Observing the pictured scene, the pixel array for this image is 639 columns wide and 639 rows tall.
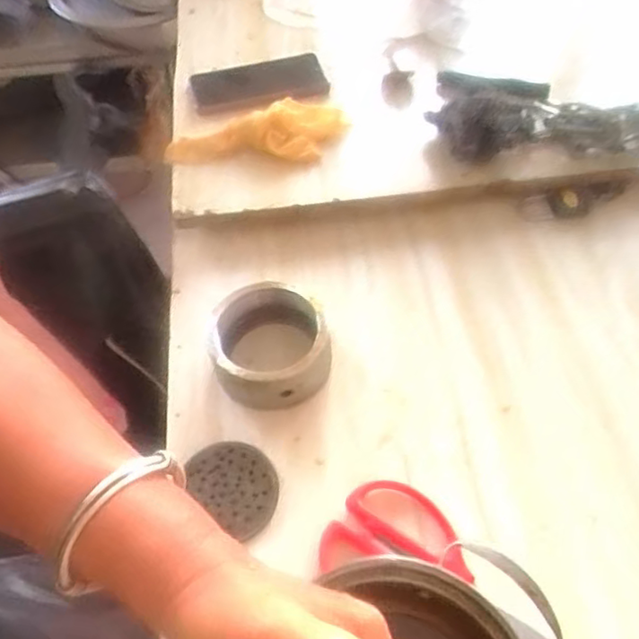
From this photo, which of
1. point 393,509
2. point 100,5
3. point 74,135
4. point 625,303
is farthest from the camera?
point 74,135

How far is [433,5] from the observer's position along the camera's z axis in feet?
2.888

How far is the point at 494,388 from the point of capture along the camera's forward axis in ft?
1.766

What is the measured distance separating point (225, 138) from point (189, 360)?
0.268 m

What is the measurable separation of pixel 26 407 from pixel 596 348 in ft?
1.515

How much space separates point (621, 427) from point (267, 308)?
1.053 feet

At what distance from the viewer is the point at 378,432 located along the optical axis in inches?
20.34

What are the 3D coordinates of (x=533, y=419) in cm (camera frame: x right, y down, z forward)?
(17.9, 8.3, 52.2)

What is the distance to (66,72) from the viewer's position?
134.7 cm

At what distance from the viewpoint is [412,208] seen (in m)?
0.666

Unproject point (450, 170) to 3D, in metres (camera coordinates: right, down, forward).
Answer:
(0.141, -0.161, 0.674)

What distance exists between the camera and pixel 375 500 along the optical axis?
47.5cm

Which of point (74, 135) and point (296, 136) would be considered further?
point (74, 135)

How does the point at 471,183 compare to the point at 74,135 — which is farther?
the point at 74,135

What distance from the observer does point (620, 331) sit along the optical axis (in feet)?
1.827

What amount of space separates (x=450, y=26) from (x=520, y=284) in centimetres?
45.5

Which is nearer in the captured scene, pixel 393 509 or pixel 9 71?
pixel 393 509

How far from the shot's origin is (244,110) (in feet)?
2.461

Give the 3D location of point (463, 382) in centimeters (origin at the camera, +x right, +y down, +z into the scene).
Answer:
(12.5, 5.5, 54.1)

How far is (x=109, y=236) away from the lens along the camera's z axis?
0.677m

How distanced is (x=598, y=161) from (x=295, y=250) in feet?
1.097

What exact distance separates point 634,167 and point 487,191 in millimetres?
162

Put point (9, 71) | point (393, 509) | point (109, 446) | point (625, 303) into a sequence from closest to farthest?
point (109, 446) → point (393, 509) → point (625, 303) → point (9, 71)
